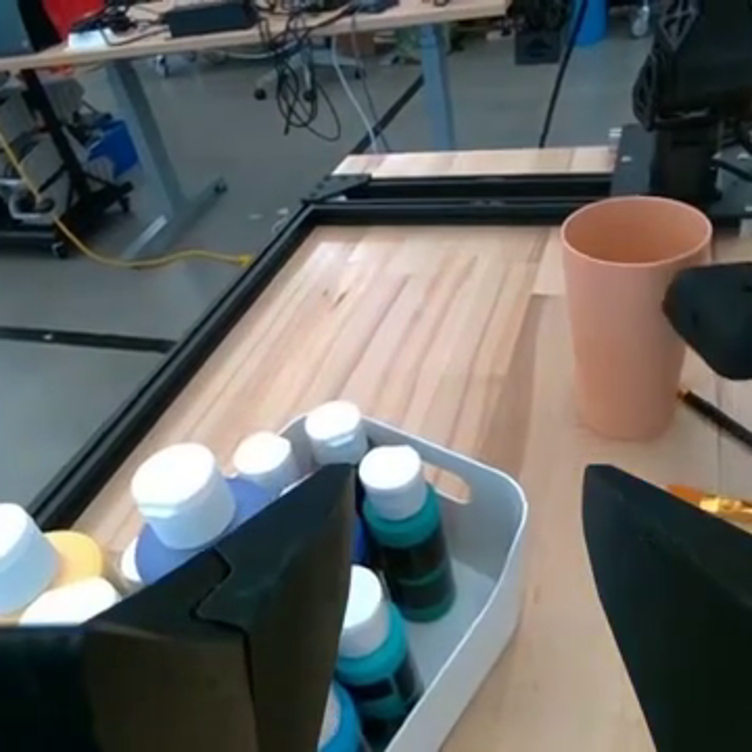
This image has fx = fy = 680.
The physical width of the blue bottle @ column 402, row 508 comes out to 0.03 meters.
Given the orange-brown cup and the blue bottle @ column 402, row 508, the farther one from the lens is the orange-brown cup.
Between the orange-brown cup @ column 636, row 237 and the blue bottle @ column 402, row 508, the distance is 0.21 meters.
